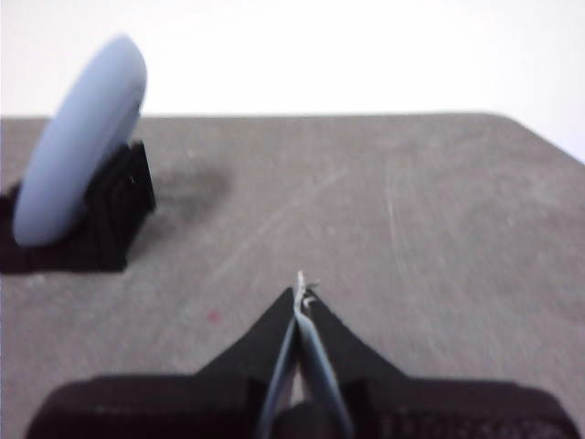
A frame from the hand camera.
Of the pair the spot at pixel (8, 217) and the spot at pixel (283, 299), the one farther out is the spot at pixel (8, 217).
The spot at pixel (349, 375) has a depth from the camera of 7.9 cm.
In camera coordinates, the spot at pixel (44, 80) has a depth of 69.9 cm.
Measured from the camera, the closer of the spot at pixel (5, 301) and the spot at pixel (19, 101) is the spot at pixel (5, 301).
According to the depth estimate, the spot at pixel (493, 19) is 66.5 cm from the camera.
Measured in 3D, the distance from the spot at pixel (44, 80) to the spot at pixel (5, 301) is 52.4 cm.
